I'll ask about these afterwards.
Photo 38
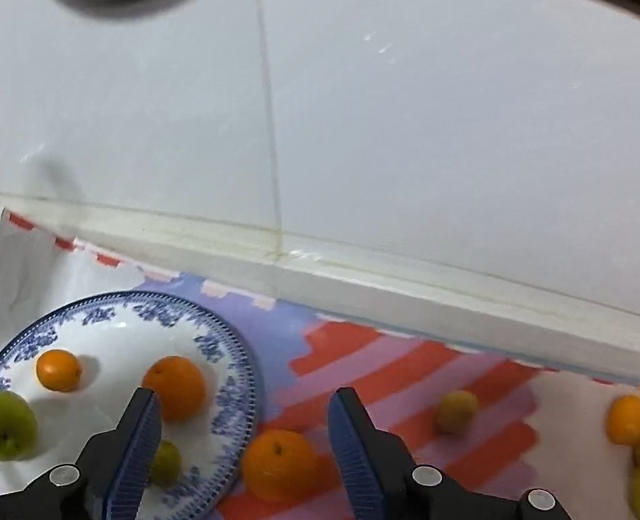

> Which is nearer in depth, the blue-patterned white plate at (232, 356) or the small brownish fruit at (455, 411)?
the small brownish fruit
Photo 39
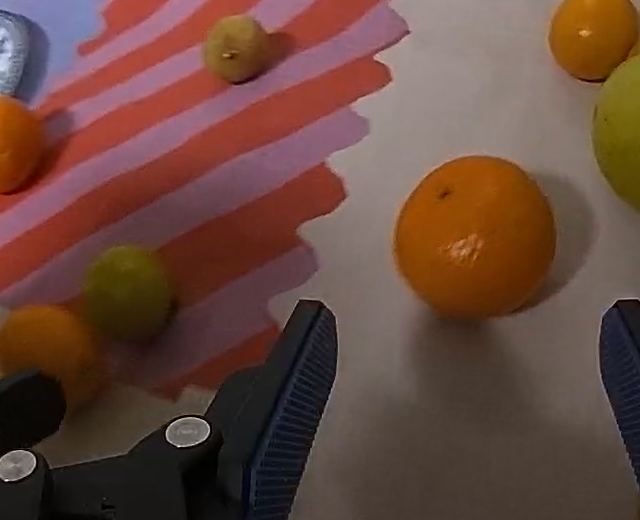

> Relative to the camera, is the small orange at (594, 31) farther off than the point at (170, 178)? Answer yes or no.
no
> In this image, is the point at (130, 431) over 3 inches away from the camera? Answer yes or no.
yes
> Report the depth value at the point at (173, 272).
8 inches
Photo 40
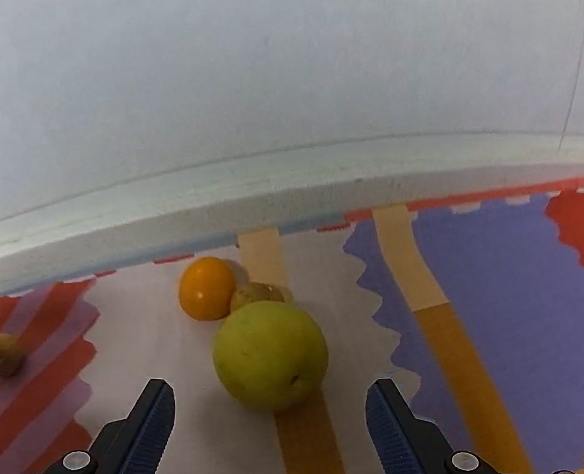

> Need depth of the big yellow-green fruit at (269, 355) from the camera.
6 inches
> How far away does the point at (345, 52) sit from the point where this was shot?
8 inches
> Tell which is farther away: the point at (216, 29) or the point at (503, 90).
the point at (503, 90)
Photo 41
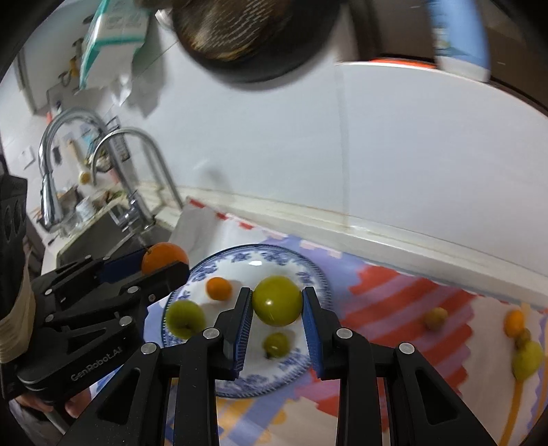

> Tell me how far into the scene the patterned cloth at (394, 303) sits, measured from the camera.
8 inches
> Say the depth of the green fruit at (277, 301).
4 inches
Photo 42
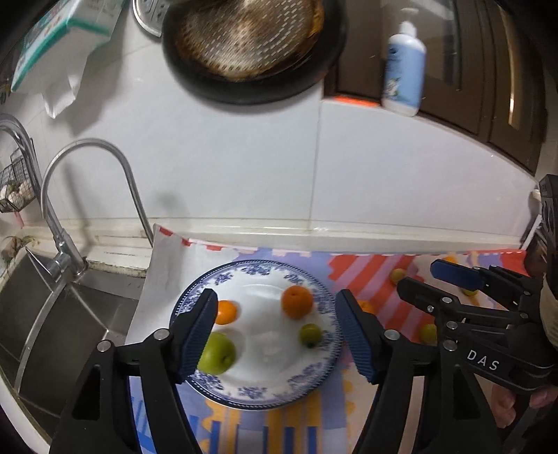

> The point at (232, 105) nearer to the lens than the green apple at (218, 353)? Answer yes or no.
no
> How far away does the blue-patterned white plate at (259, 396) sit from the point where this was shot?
7 inches
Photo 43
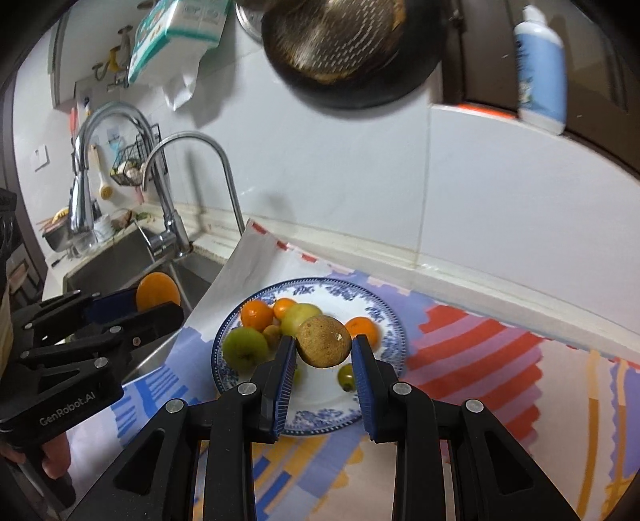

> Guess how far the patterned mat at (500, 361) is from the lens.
9 inches
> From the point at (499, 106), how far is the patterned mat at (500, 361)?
12 inches
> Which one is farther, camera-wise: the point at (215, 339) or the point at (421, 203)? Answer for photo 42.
the point at (421, 203)
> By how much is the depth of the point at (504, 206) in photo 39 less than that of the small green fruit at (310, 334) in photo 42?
3 inches
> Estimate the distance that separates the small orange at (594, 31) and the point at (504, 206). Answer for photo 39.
3 inches
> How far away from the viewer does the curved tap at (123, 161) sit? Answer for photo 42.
7 inches
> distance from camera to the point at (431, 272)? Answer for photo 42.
6 inches
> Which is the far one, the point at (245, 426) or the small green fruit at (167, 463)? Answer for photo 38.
the point at (245, 426)
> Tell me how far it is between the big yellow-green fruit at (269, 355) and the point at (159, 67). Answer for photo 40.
6 inches
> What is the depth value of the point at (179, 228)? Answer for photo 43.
19 inches
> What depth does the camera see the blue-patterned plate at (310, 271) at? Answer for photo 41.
10 inches
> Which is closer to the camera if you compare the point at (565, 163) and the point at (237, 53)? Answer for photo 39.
the point at (565, 163)
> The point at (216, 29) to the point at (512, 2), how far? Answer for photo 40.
7 inches
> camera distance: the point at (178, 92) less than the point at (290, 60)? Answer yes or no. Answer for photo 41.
no
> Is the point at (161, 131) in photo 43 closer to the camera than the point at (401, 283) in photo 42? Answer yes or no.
no
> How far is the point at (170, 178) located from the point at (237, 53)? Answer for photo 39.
2 inches
